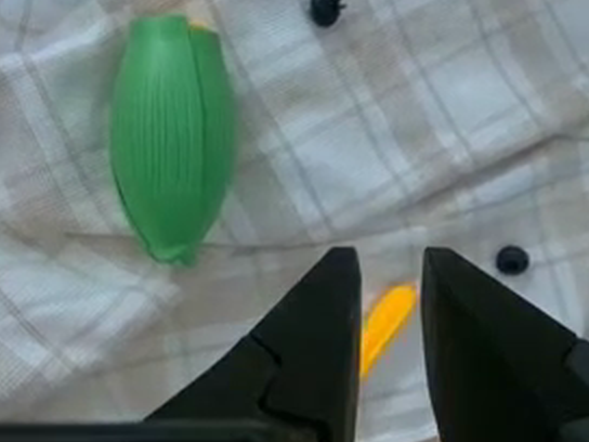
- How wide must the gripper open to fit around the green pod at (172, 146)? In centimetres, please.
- 4.4 centimetres.
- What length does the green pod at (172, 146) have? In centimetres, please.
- 9.0 centimetres.
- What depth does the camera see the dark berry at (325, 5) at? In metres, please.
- 0.302 metres.
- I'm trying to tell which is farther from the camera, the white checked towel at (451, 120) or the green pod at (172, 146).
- The white checked towel.
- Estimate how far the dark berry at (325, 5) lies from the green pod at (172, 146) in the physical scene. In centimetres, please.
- 9.9 centimetres.
